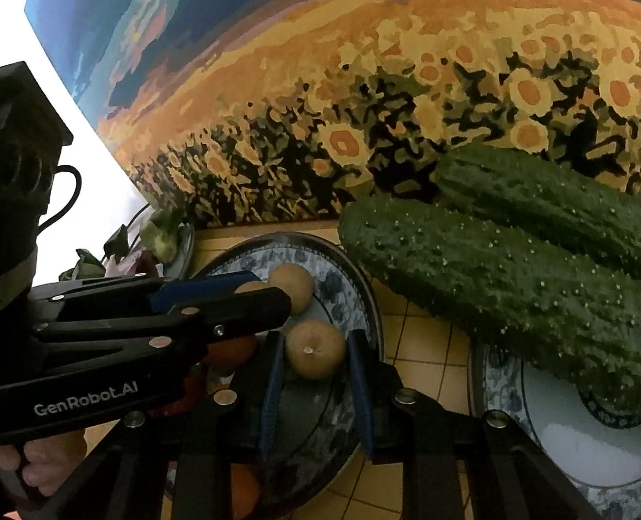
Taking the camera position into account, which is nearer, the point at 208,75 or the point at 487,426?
the point at 487,426

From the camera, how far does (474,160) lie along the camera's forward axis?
111 millimetres

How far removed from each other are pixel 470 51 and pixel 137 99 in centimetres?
24.2

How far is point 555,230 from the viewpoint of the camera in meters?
0.083

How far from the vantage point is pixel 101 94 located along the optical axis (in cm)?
19.9

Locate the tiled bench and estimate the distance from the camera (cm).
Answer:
(431, 375), 11.8 cm

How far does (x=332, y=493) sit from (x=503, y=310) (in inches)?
4.05

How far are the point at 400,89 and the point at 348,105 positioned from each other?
30 mm

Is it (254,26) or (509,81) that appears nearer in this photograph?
(509,81)

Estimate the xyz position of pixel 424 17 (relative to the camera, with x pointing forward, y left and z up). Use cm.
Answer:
(9.1, -4.4, 10.2)

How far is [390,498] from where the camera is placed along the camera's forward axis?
0.091m

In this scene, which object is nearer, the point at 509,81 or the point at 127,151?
the point at 509,81

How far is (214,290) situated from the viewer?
148 mm

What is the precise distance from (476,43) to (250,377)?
0.508ft

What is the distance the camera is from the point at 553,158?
0.357ft

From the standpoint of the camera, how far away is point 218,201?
0.850 feet

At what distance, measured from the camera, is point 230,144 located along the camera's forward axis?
198 millimetres

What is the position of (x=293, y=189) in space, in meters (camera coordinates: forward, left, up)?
(0.209, 0.019, 0.050)
